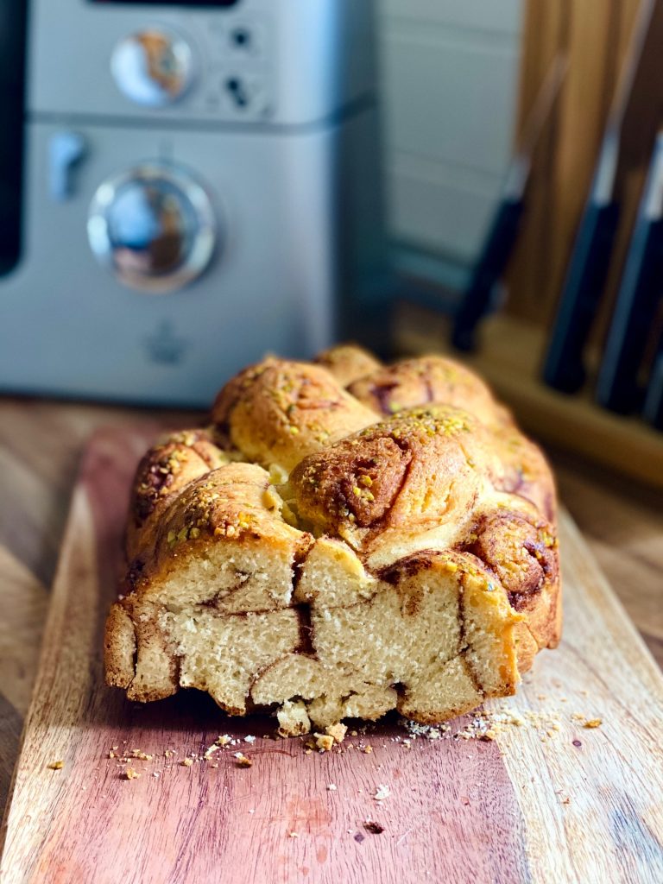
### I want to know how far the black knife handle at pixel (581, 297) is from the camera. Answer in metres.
0.81 metres or so.

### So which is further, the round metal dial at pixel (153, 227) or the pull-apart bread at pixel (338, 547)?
That would be the round metal dial.

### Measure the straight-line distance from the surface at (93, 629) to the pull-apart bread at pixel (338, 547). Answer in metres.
Approximately 0.13 metres.

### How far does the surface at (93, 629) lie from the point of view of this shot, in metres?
0.67 metres from the camera.

